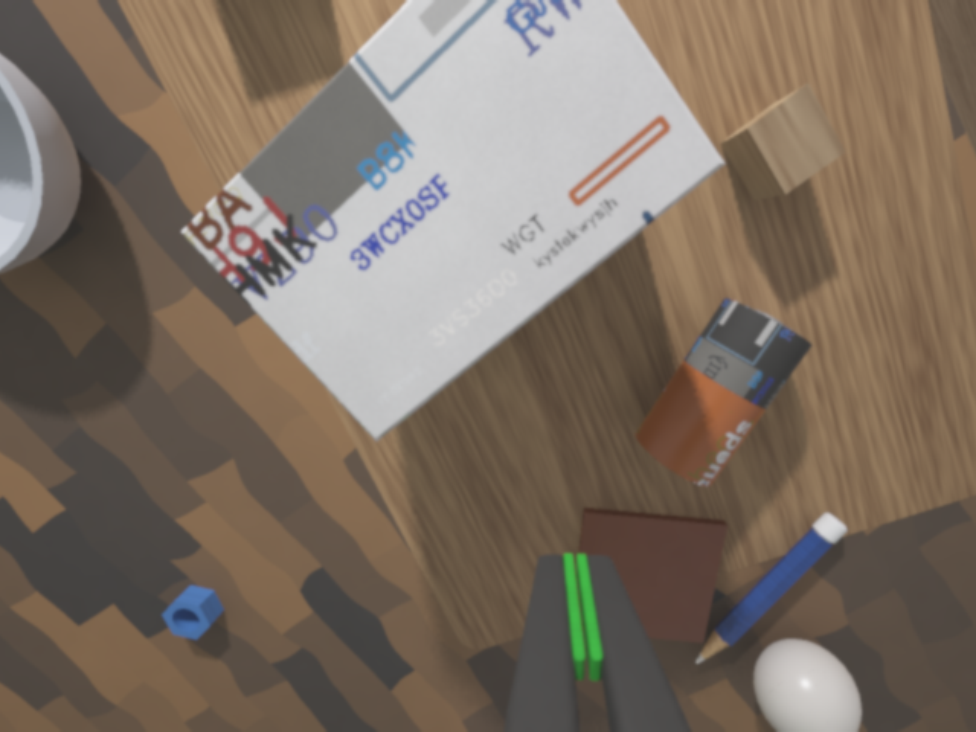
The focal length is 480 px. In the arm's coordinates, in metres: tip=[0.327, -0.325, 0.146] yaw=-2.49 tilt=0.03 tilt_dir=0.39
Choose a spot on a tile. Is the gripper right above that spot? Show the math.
Tile: pixel (661, 566)
Going straight down, the gripper lands at: (562, 414)
Error right in the picture ≈ 0.045 m
Error up in the picture ≈ -0.068 m
Picture right, in the arm's axes = (cos(yaw), sin(yaw)) = (cos(-2.49), sin(-2.49)) = (-0.795, -0.606)
Picture up, in the arm's axes = (-sin(yaw), cos(yaw)) = (0.606, -0.795)
Move = error right × picture right + error up × picture up = 0.045 × (-0.795, -0.606) + (-0.068) × (0.606, -0.795) = (-0.077, 0.027) m
New position = tip + move = (0.327, -0.325) + (-0.077, 0.027) = (0.250, -0.298) m
Length of the move = √((-0.077)² + 0.027²) = 0.082 m
Lined up (within 0.02 m)? 0.082 ≥ 0.02, so no
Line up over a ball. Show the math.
Ball: pixel (805, 690)
Going straight down, the gripper lands at: (562, 414)
Error right in the picture ≈ 0.098 m
Error up in the picture ≈ -0.102 m
Picture right, in the arm's axes = (cos(yaw), sin(yaw)) = (cos(-2.49), sin(-2.49)) = (-0.795, -0.606)
Picture up, in the arm's axes = (-sin(yaw), cos(yaw)) = (0.606, -0.795)
Move = error right × picture right + error up × picture up = 0.098 × (-0.795, -0.606) + (-0.102) × (0.606, -0.795) = (-0.140, 0.022) m
New position = tip + move = (0.327, -0.325) + (-0.140, 0.022) = (0.187, -0.303) m
Length of the move = √((-0.140)² + 0.022²) = 0.142 m
Lined up already (within 0.02 m)? 0.142 ≥ 0.02, so no
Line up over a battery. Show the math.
Battery: pixel (720, 391)
Going straight down, the gripper lands at: (562, 414)
Error right in the picture ≈ 0.051 m
Error up in the picture ≈ 0.021 m
Picture right, in the arm's axes = (cos(yaw), sin(yaw)) = (cos(-2.49), sin(-2.49)) = (-0.795, -0.606)
Picture up, in the arm's axes = (-sin(yaw), cos(yaw)) = (0.606, -0.795)
Move = error right × picture right + error up × picture up = 0.051 × (-0.795, -0.606) + 0.021 × (0.606, -0.795) = (-0.028, -0.048) m
New position = tip + move = (0.327, -0.325) + (-0.028, -0.048) = (0.299, -0.373) m
Length of the move = √((-0.028)² + (-0.048)²) = 0.056 m
Lined up already (within 0.02 m)? 0.056 ≥ 0.02, so no
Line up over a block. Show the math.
Block: pixel (784, 145)
Going straight down, the gripper lands at: (562, 414)
Error right in the picture ≈ 0.065 m
Error up in the picture ≈ 0.099 m
Picture right, in the arm's axes = (cos(yaw), sin(yaw)) = (cos(-2.49), sin(-2.49)) = (-0.795, -0.606)
Picture up, in the arm's axes = (-sin(yaw), cos(yaw)) = (0.606, -0.795)
Move = error right × picture right + error up × picture up = 0.065 × (-0.795, -0.606) + 0.099 × (0.606, -0.795) = (0.008, -0.118) m
New position = tip + move = (0.327, -0.325) + (0.008, -0.118) = (0.335, -0.443) m
Length of the move = √(0.008² + (-0.118)²) = 0.118 m
Lined up already (within 0.02 m)? 0.118 ≥ 0.02, so no
